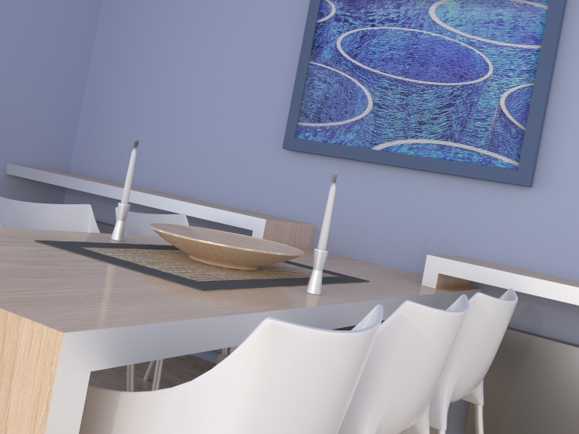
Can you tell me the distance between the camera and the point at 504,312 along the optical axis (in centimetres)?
216

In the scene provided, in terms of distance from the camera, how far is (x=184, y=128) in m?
3.95

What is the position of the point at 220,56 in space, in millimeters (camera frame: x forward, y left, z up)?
(3853, 387, 906)

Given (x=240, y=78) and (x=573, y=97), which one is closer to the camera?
(x=573, y=97)

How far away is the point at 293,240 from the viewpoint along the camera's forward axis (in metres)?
3.33

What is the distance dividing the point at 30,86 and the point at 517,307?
297 cm

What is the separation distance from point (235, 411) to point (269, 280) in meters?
0.93

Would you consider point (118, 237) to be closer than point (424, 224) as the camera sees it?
Yes

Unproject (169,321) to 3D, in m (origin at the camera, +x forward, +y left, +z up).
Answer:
(1.23, 0.21, -0.19)

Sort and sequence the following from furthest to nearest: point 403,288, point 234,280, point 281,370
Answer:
1. point 403,288
2. point 234,280
3. point 281,370

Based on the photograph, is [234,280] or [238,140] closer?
[234,280]

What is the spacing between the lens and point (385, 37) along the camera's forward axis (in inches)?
129

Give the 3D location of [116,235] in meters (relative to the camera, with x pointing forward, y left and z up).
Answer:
(2.28, 0.57, -0.06)

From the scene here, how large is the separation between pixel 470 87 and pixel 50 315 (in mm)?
2388

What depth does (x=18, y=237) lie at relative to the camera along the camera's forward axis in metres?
1.93

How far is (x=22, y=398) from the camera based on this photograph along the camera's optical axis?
3.47 feet

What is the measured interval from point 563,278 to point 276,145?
1.57 metres

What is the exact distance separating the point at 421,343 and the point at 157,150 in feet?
9.03

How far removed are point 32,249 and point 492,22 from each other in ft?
7.25

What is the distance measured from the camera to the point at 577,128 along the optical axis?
287 cm

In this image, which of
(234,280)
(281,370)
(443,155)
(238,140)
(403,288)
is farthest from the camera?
(238,140)

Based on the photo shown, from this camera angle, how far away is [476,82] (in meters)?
3.03

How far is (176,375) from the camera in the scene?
11.1 feet
